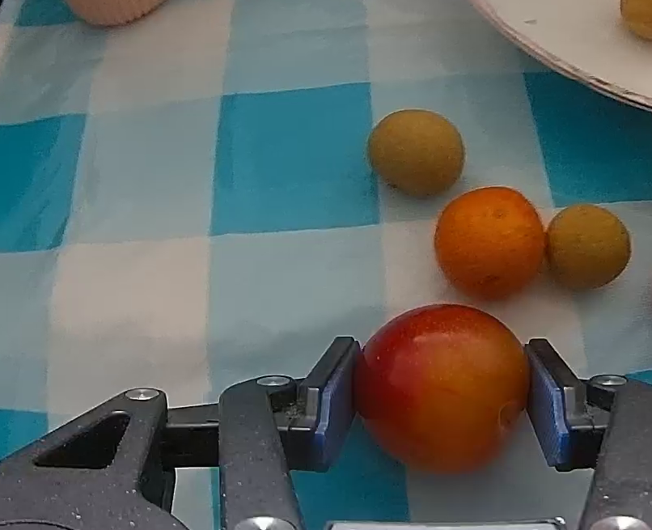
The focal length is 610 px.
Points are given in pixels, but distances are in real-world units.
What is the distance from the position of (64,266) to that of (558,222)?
6.46 inches

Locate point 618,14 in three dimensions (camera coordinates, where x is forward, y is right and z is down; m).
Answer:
(0.204, 0.113, -0.099)

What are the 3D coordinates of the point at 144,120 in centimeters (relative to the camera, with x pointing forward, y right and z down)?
(22.0, -7.1, -5.3)

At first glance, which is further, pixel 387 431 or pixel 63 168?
pixel 63 168

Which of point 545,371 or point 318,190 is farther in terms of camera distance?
point 318,190

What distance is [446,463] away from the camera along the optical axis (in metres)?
0.128

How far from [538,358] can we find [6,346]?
0.172 metres

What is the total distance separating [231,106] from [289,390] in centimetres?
13.3

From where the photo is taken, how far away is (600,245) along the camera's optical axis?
15.8 centimetres

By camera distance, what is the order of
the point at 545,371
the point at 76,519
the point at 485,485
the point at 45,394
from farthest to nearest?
the point at 45,394 > the point at 485,485 > the point at 545,371 > the point at 76,519

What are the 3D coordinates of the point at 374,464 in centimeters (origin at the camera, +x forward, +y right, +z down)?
(16.4, 1.2, 5.6)

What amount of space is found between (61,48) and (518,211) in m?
0.207

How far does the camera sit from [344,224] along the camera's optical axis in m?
0.194

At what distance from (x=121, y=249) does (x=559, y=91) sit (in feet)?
0.542

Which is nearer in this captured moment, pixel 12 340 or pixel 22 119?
pixel 12 340

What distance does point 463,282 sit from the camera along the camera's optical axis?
0.544ft

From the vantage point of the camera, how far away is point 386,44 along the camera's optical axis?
22.0 cm

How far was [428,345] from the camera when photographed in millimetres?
128

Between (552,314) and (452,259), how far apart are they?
38 mm

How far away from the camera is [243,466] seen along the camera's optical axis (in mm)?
83

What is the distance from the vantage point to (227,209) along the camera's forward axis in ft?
0.659

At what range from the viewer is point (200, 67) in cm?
22.7

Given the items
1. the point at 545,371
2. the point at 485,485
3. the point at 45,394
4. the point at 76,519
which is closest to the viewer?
the point at 76,519
